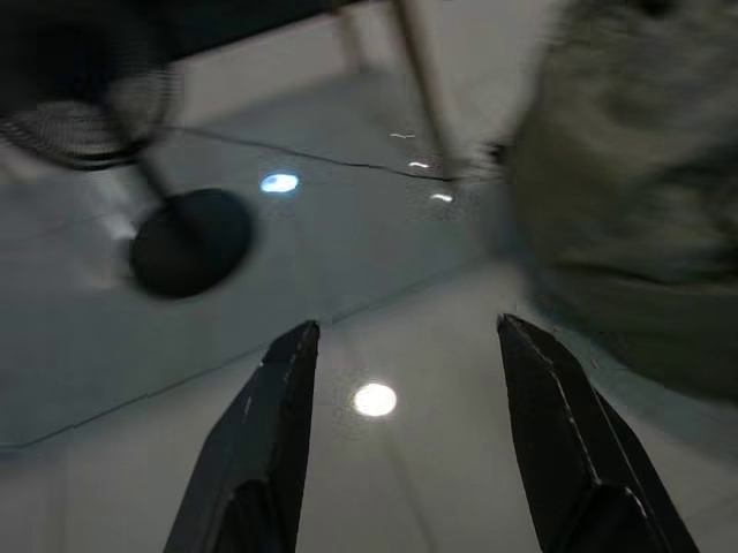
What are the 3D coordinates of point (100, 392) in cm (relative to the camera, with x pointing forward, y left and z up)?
(90.2, 51.6, -21.9)

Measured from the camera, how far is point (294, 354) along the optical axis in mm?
93

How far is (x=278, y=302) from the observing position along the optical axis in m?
0.952

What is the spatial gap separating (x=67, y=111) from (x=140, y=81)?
0.412 feet

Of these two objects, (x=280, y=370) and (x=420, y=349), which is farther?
(x=420, y=349)

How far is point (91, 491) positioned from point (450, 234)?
2.646 ft

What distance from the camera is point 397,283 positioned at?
36.57 inches

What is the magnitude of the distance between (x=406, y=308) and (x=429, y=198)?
291 mm

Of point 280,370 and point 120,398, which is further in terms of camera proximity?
point 120,398

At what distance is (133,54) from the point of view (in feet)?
2.589

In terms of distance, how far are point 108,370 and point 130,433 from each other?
0.487 ft

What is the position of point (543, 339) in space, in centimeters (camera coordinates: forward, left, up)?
(9.7, -3.5, -1.3)

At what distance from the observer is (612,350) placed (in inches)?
30.62

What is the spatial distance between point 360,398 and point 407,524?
210 millimetres

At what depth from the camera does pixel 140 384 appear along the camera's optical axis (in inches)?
35.30

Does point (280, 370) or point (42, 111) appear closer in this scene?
point (280, 370)

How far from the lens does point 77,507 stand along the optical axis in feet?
2.643

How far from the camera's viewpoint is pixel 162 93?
82.0 cm

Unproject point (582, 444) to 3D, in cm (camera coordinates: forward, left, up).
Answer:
(7.1, -3.1, -2.5)

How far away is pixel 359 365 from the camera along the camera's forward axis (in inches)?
33.41

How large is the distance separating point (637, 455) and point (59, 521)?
3.281 ft
